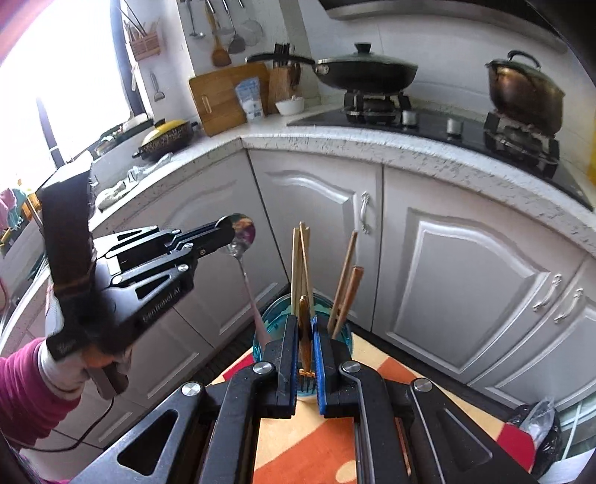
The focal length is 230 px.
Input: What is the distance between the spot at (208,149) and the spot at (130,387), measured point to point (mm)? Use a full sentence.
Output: The spot at (208,149) and the spot at (130,387) are 916 mm apart.
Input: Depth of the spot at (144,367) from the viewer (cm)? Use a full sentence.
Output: Seen from the camera, the spot at (144,367) lies at a depth of 66.3 cm.
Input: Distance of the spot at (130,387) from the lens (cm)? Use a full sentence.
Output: The spot at (130,387) lies at roughly 62.5 cm from the camera.
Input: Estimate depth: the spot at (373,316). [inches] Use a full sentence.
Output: The camera sees the spot at (373,316) at a depth of 30.1 in.
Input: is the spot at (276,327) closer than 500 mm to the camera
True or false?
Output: true
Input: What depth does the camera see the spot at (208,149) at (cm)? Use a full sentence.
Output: Along the camera's viewing axis, the spot at (208,149) is 55.9 cm out.
